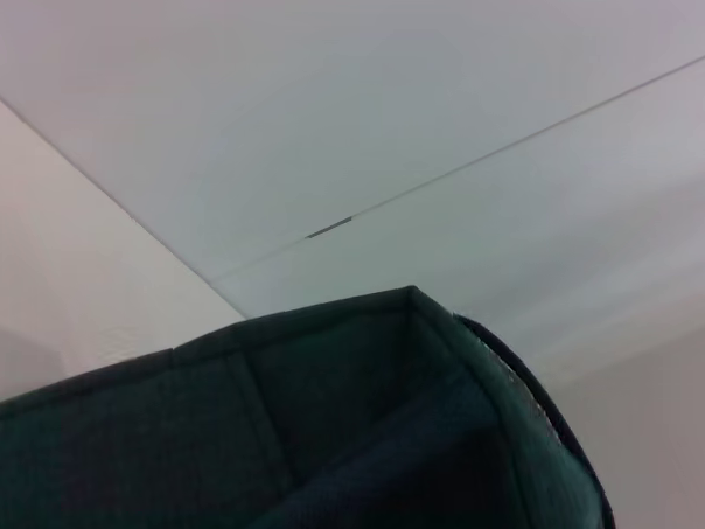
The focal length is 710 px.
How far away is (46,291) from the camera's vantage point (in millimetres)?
358

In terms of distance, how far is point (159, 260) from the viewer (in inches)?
21.55

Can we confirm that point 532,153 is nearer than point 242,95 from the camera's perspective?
No

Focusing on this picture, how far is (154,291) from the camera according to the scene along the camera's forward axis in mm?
509

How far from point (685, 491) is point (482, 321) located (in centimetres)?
84.0

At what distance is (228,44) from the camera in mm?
420

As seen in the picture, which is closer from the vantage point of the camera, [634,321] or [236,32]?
[236,32]

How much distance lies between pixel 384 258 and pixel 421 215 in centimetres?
7.3

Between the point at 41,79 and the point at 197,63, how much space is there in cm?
8.6

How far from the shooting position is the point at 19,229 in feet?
1.173

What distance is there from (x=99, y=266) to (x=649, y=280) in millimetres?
919

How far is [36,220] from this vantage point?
38.0 centimetres

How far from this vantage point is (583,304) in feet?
3.598

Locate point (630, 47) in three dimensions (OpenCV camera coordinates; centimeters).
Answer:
(21.7, -17.0, 56.3)

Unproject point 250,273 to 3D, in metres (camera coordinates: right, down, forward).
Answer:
(-0.094, 0.009, 0.657)

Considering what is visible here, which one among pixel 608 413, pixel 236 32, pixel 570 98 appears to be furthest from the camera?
pixel 608 413

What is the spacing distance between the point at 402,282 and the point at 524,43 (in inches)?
13.23

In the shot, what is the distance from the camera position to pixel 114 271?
0.454m

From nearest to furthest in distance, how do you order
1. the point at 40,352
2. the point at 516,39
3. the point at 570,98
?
the point at 40,352 < the point at 516,39 < the point at 570,98

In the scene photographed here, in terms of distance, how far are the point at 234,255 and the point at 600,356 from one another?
106.5 cm

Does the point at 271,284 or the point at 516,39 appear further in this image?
the point at 271,284

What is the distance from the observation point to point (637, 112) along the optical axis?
0.653 metres

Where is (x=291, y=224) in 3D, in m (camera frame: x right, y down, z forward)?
(-0.053, -0.034, 0.609)
